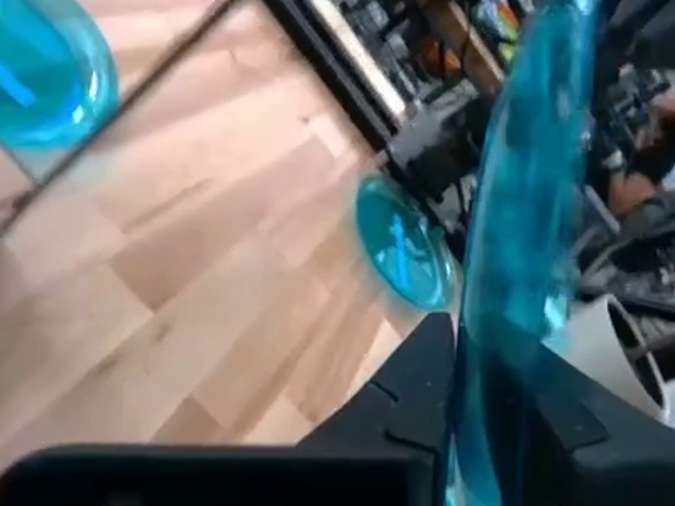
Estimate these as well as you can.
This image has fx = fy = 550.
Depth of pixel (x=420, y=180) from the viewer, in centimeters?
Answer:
Estimated at 64 cm.
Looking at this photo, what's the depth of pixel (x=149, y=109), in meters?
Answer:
Roughly 0.41 m from the viewpoint.
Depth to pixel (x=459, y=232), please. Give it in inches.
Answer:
The depth is 26 in.
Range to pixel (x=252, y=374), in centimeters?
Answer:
The depth is 36 cm.
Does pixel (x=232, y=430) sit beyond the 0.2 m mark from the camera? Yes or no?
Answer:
yes
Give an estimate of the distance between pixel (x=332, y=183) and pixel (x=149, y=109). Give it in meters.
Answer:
0.19 m
